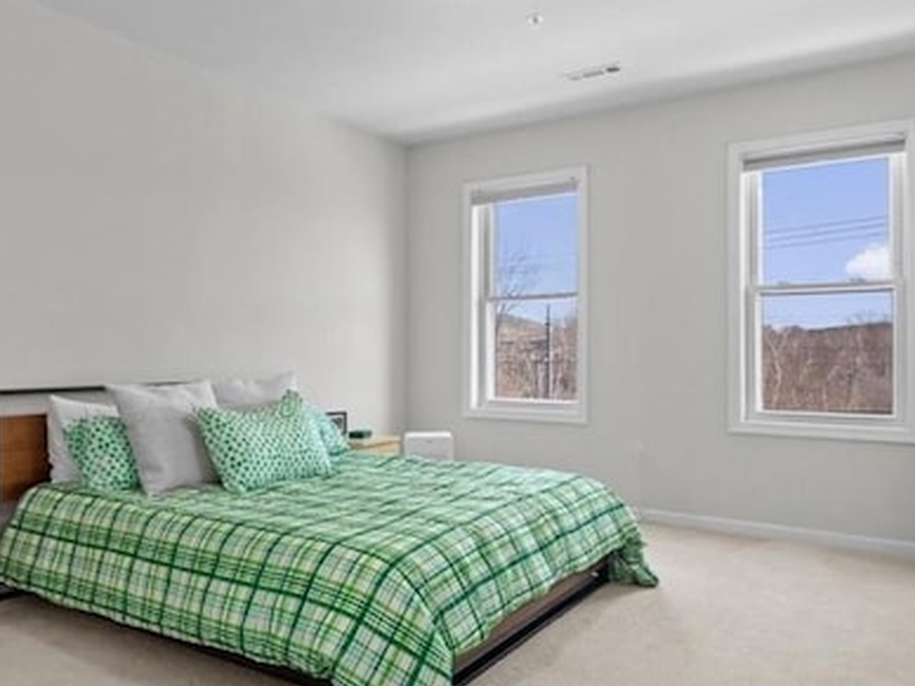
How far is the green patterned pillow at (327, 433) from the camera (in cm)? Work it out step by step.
Edge pixels: (310, 404), (338, 455)
True size ≈ 31.2 cm
Size in pixels = √((338 − 310)² + (455 − 404)²) = 58 px
Focal length ≈ 820 px
Depth = focal length × true size / size in pixels = 820 × 31.2 / 58 = 441.1 cm
